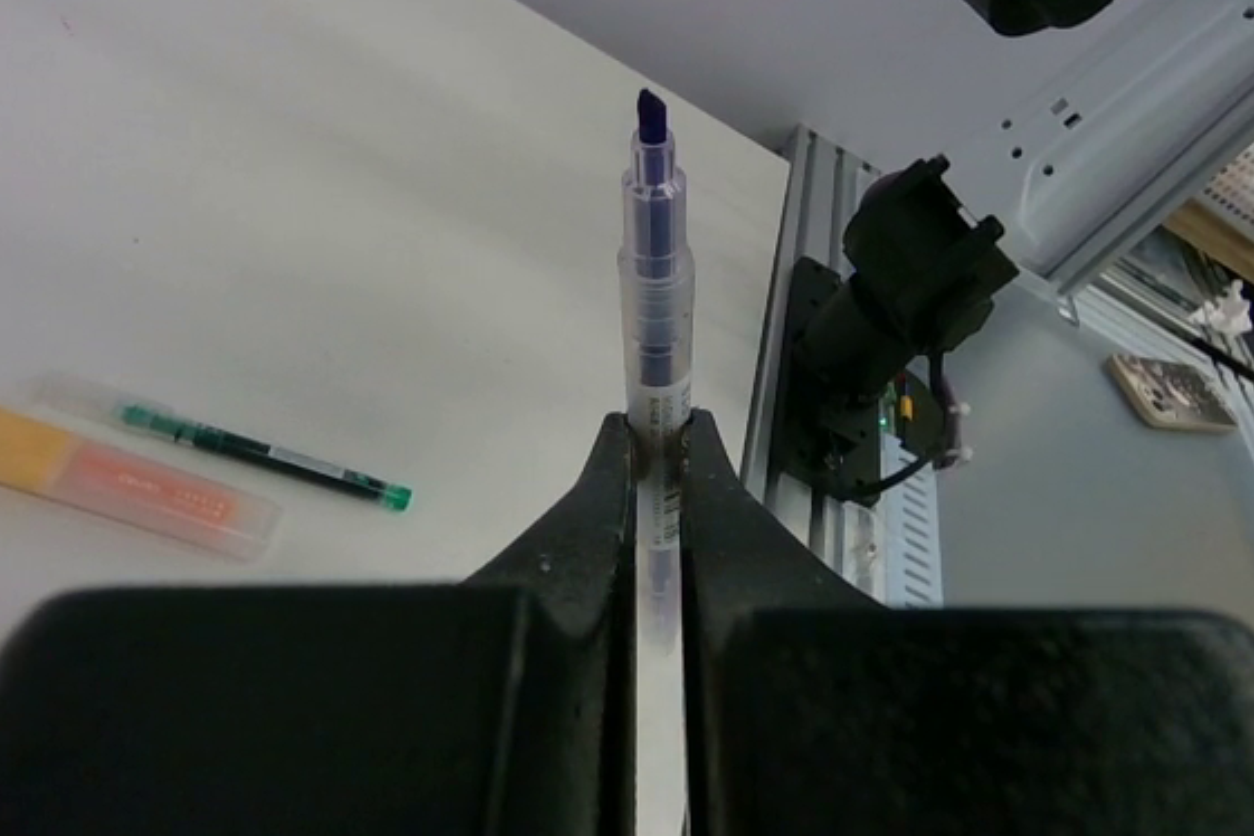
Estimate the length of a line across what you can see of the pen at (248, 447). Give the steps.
Actual size ≈ 14.4 cm
Opposite edges: (40, 385), (411, 496)
Size in pixels = sqrt((411 - 40)^2 + (496 - 385)^2) = 387 px
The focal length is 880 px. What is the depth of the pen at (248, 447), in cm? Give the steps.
Distance from the camera = focal length * actual size / size in pixels = 880 * 14.4 / 387 = 32.7 cm
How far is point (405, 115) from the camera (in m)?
0.54
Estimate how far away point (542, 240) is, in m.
0.52
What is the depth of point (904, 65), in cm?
74.7
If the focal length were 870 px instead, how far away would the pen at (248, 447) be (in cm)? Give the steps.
Distance from the camera = focal length * actual size / size in pixels = 870 * 14.4 / 387 = 32.4 cm
